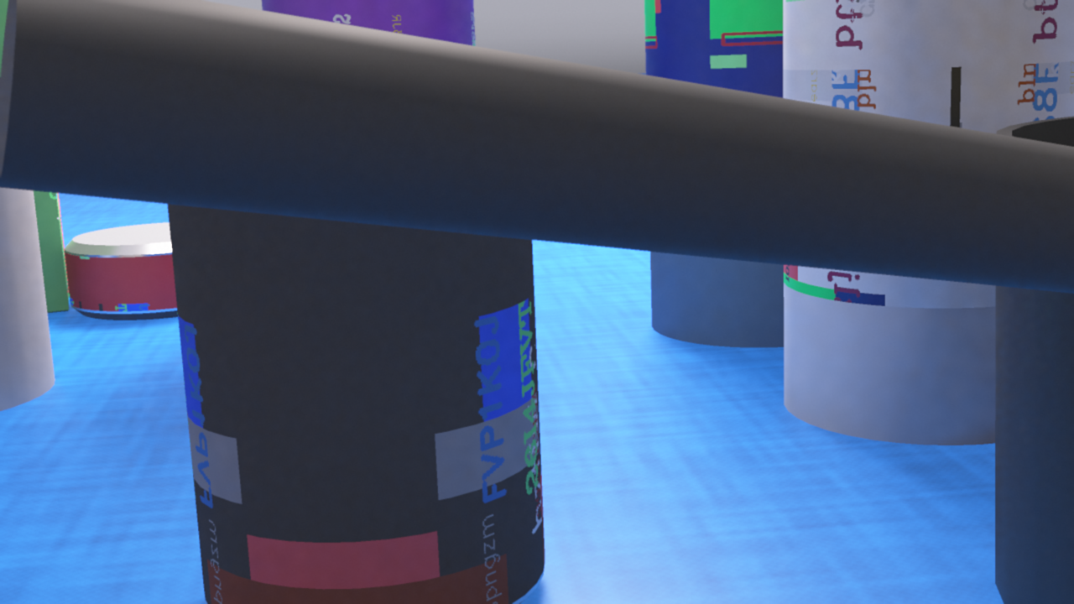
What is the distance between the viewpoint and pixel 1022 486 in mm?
248

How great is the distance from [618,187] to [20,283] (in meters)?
0.357

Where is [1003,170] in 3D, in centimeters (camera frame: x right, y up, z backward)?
(6.3, 1.8, -17.5)

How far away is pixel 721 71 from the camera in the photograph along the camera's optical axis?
18.74 inches

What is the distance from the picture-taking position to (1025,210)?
17.6 cm

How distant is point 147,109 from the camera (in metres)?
0.125

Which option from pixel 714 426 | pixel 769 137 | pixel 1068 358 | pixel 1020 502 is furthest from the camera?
pixel 714 426

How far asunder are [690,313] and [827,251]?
336mm

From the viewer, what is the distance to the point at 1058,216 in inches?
7.03

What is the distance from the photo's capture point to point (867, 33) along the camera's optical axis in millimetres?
355

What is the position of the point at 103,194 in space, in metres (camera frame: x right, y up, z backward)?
(-0.044, 0.011, -0.132)

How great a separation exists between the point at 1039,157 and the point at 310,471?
5.44 inches

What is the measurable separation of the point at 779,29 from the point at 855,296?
138 mm

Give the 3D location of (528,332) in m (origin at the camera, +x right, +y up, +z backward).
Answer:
(-0.002, -0.006, -0.263)

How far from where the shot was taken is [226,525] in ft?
0.830

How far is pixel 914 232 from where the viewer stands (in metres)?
0.169

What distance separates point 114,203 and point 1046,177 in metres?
1.008

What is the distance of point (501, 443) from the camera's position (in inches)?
10.04

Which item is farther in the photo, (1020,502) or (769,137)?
(1020,502)

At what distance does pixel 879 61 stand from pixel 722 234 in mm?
215

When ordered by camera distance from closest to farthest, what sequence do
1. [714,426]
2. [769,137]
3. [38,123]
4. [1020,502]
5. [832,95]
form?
1. [38,123]
2. [769,137]
3. [1020,502]
4. [832,95]
5. [714,426]

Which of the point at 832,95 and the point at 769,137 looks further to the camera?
the point at 832,95
